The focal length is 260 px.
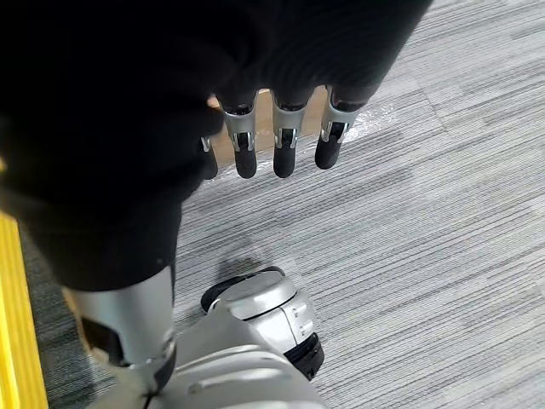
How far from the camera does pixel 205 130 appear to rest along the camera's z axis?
0.208 feet

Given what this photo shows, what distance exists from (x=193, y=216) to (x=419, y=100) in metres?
0.611

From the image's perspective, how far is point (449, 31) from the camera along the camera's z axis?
2.248 ft

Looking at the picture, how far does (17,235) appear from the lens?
19.14 inches

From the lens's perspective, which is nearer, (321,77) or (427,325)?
(321,77)

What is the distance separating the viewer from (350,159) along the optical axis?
599 mm

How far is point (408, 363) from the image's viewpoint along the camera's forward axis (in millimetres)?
504

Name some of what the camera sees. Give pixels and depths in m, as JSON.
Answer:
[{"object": "floor", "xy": [426, 256], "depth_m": 0.547}]

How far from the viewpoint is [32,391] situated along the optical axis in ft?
1.297

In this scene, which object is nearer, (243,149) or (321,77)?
(321,77)

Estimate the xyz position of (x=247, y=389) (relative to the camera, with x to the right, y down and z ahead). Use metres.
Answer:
(-0.012, 0.117, 0.171)

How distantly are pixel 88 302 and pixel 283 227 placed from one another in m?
0.497

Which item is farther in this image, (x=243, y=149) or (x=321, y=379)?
(x=321, y=379)

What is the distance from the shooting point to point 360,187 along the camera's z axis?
1.910ft

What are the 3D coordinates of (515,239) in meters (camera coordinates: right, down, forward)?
(0.545, 0.056, 0.552)

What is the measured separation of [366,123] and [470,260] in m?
0.377

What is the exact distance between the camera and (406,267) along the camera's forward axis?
0.542 metres

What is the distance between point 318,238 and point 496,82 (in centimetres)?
61.7
